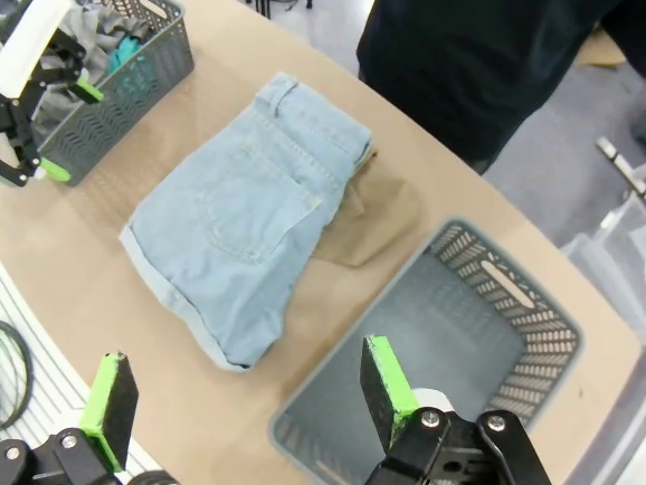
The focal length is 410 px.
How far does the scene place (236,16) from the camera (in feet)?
1.85

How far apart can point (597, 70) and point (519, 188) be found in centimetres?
86.4

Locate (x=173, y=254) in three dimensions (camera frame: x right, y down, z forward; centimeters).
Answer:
(-16.7, 1.2, 43.3)

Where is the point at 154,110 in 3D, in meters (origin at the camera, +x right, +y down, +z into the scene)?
(-0.247, -0.195, 0.539)

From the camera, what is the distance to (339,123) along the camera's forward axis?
434 mm

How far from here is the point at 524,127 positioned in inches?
56.44

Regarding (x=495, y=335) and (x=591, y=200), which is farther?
(x=591, y=200)

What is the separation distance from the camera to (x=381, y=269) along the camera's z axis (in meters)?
0.50

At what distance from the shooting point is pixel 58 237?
51.6 centimetres

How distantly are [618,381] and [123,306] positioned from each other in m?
0.68

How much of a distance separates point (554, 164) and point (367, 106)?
3.838 feet

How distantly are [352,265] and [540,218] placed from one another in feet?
3.58

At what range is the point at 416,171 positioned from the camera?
0.52 m

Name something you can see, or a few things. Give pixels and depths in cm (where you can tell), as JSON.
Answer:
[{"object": "bare basket", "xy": [497, 273]}, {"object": "shorts", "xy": [241, 225], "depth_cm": 43.9}]

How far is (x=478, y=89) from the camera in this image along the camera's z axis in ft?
1.59

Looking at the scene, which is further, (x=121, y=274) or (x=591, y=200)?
(x=591, y=200)

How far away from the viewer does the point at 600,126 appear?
1388mm

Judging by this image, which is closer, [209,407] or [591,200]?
[209,407]
